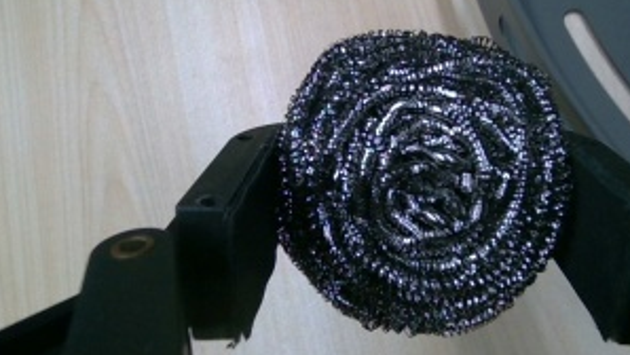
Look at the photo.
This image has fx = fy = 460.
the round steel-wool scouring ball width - 4 centimetres.
